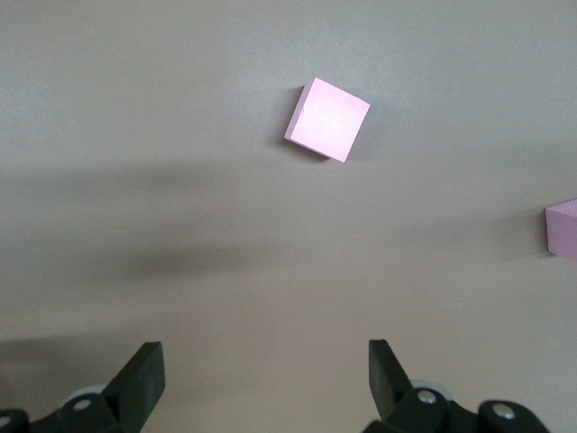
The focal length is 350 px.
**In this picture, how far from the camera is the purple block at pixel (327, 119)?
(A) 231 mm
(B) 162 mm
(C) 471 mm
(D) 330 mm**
(D) 330 mm

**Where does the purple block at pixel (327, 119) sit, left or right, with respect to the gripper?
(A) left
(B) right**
(B) right

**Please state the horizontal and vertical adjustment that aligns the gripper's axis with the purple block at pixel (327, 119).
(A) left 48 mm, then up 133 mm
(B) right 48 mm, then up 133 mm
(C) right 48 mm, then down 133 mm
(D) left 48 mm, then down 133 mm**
(B) right 48 mm, then up 133 mm

